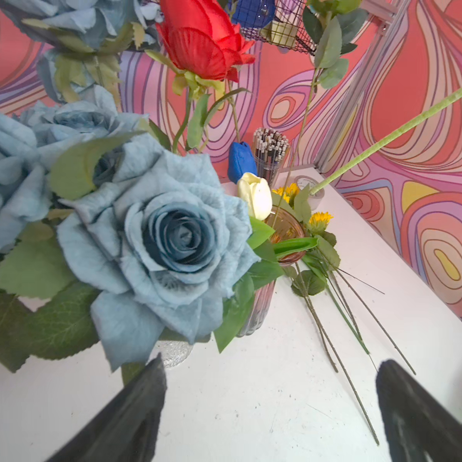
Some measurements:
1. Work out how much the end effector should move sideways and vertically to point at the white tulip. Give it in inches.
0.5 inches to the left and 0.5 inches up
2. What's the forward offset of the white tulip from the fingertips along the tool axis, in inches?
5.9 inches
